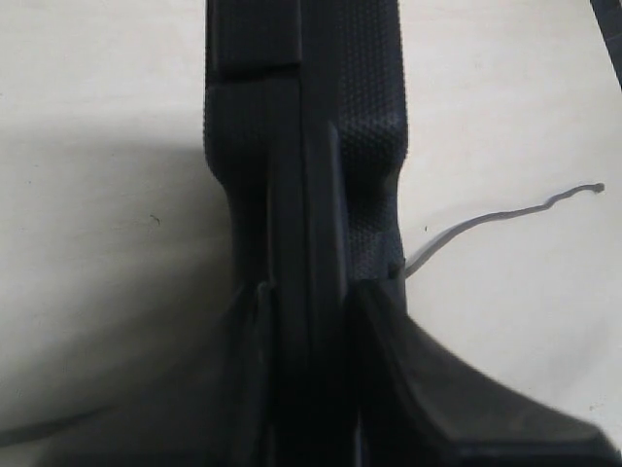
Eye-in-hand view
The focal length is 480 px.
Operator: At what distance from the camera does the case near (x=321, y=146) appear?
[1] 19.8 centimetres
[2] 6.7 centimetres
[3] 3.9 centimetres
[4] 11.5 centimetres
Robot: [4] 11.5 centimetres
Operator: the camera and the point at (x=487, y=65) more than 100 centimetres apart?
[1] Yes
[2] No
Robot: [2] No
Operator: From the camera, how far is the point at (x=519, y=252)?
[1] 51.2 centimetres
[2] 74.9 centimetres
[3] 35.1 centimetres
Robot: [1] 51.2 centimetres
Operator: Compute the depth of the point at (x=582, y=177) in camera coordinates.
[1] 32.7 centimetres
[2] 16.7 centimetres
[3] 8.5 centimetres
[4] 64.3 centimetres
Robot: [4] 64.3 centimetres
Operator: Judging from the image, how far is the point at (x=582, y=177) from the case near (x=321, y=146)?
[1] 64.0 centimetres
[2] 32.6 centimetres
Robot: [1] 64.0 centimetres
